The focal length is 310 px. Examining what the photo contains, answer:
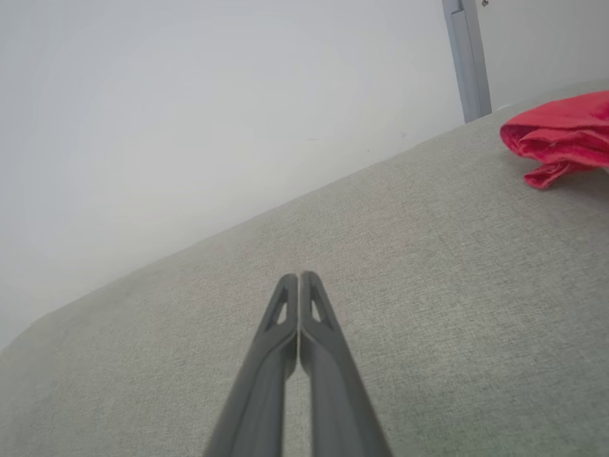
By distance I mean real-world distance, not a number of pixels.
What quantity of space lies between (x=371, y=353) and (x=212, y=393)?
12.3 centimetres

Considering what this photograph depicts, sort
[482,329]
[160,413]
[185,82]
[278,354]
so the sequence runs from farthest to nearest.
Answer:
[185,82] > [160,413] > [482,329] > [278,354]

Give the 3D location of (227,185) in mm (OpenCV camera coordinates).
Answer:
(-156, -87, 627)

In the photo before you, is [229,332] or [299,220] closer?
[229,332]

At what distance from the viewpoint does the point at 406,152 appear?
413 mm

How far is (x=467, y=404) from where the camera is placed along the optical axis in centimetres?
16.0

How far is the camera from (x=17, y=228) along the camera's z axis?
2.072ft

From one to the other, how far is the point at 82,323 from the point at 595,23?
0.943m

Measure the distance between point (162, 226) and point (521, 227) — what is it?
0.640 meters

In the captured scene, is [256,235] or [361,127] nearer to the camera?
[256,235]

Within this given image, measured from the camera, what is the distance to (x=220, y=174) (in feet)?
2.017

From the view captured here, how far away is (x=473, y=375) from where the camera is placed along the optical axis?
168 millimetres

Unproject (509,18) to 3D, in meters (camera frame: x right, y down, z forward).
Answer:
(0.330, -0.338, 0.498)

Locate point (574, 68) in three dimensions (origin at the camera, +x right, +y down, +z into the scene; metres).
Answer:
(0.471, -0.279, 0.539)

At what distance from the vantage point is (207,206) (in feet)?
2.126

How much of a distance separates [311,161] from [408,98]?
204 mm

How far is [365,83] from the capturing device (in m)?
0.539

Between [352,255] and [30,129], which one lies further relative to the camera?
[30,129]

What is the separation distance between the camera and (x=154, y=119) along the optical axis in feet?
1.811

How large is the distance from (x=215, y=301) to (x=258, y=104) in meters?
0.376

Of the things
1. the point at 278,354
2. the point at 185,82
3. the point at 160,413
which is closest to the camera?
the point at 278,354

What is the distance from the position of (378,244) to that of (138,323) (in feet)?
0.936

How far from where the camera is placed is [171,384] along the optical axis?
0.833 feet
